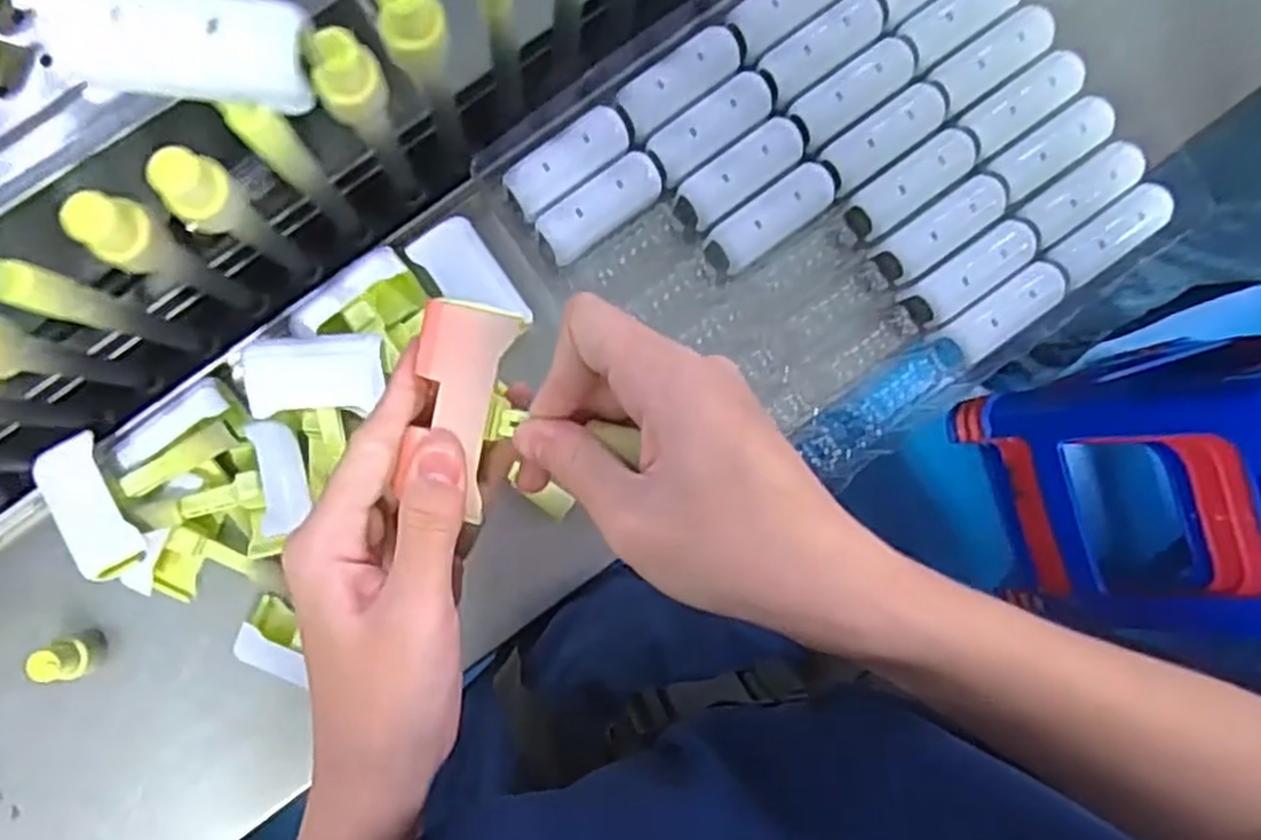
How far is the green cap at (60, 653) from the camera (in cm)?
48.6
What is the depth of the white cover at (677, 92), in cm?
49.3
